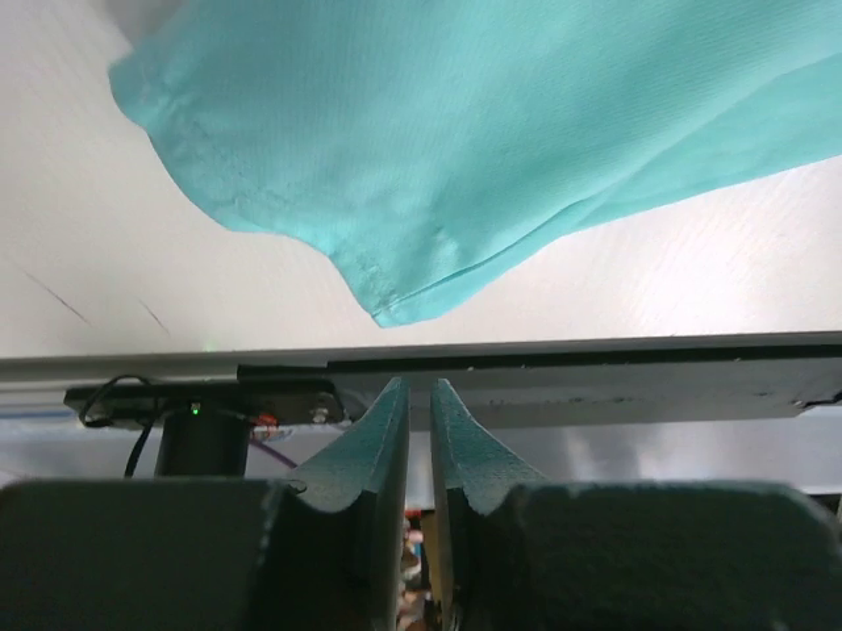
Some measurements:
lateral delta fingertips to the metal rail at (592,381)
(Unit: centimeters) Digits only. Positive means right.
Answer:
+12.7
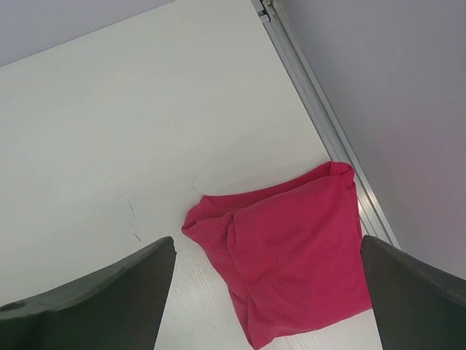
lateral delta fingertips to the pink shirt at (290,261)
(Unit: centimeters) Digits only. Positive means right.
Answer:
+2.7
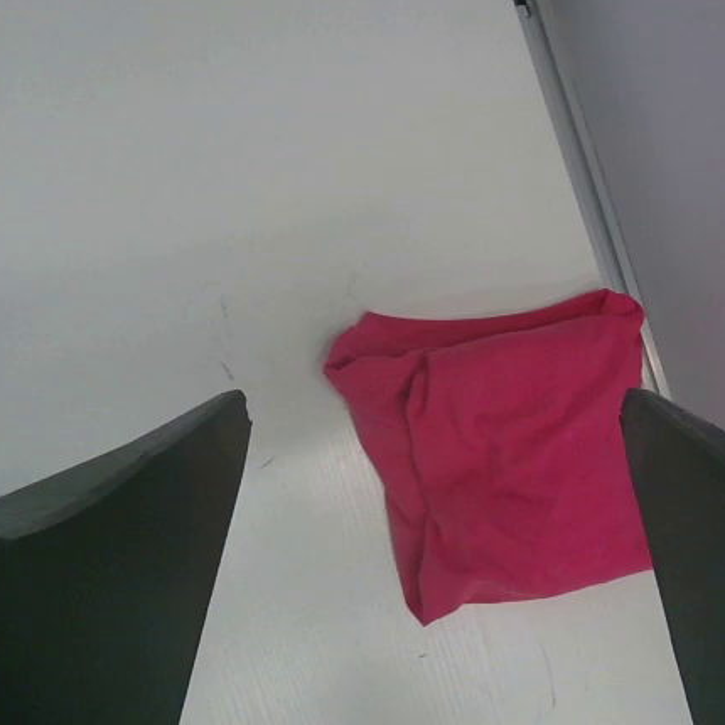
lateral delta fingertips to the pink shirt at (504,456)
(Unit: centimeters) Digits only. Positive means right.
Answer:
+4.6
